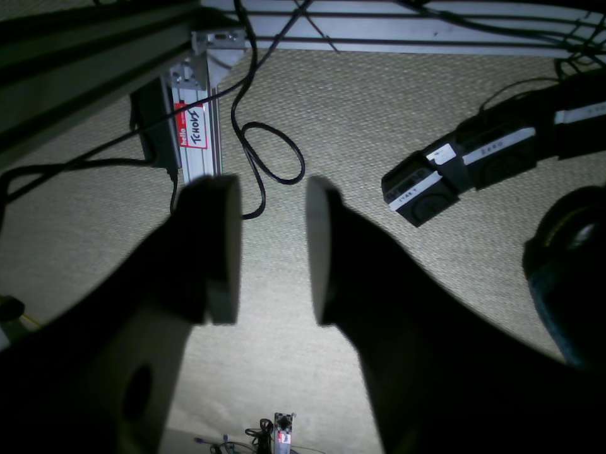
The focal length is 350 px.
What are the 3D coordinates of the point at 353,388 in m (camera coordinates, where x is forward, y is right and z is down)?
(1.173, 0.164, 0.541)

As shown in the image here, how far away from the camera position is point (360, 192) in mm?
733

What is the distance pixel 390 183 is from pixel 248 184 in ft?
0.952

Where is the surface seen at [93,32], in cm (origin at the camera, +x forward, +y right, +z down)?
(24.7, -15.8, -14.7)

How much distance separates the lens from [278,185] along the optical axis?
74.2 centimetres

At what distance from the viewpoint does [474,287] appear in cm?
85.0

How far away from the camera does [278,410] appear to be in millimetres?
1289

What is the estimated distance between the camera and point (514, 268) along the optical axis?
2.671 feet

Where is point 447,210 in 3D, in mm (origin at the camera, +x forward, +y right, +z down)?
(735, 293, -34)

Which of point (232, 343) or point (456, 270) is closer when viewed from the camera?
point (456, 270)

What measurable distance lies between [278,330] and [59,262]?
64.3cm

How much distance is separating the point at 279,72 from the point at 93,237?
0.622 metres

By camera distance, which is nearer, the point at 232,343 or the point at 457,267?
the point at 457,267

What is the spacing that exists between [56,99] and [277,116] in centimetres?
45.6

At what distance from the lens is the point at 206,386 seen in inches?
48.58

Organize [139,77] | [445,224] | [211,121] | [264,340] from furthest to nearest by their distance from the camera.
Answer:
[264,340]
[445,224]
[211,121]
[139,77]

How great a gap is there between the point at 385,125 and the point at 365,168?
0.090 m

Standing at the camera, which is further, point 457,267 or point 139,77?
point 457,267

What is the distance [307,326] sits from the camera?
3.295 ft

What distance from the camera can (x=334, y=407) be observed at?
124.7 centimetres

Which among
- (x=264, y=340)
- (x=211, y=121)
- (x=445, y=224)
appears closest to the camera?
(x=211, y=121)

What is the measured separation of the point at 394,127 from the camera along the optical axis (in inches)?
25.69

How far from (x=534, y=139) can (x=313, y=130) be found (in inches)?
13.81
